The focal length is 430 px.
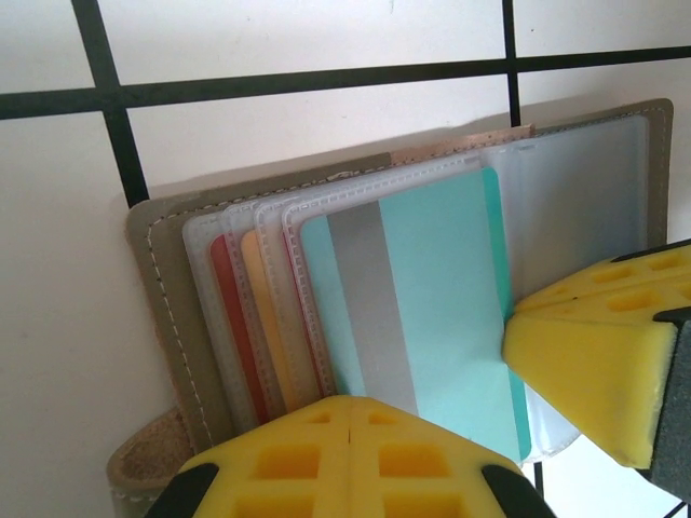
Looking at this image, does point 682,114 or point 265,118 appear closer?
point 265,118

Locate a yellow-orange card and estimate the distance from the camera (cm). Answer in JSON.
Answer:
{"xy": [265, 313], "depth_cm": 8.4}

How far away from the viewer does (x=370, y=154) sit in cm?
10.0

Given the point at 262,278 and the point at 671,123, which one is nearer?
the point at 262,278

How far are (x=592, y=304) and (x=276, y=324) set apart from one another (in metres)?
0.074

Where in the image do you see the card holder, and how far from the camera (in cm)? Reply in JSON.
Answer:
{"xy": [162, 291], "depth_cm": 8.0}

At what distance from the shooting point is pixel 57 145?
0.072 metres

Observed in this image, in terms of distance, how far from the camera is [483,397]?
0.378ft

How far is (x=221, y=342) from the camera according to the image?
8.2 cm

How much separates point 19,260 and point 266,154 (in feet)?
0.157

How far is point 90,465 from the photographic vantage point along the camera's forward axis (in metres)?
0.081

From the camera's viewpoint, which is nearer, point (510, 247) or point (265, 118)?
point (265, 118)

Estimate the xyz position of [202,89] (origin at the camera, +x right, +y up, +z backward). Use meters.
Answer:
(-0.027, 0.033, -0.081)

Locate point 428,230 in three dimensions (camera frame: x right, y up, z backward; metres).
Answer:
(0.020, 0.007, -0.099)

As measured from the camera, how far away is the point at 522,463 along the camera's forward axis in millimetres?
127

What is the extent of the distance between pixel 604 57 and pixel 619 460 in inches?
4.58

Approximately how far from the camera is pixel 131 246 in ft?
0.258

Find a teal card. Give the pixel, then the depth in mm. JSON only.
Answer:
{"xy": [443, 291], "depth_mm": 103}

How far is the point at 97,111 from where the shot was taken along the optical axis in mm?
74

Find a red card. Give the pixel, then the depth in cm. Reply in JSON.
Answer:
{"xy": [229, 313], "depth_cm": 8.2}
